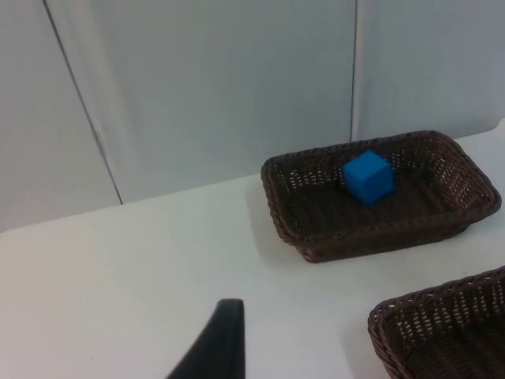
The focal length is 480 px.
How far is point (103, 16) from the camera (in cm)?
60.3
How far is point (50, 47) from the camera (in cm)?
61.1
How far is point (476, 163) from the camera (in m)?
0.791
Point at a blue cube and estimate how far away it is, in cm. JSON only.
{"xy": [368, 176], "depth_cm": 68.0}
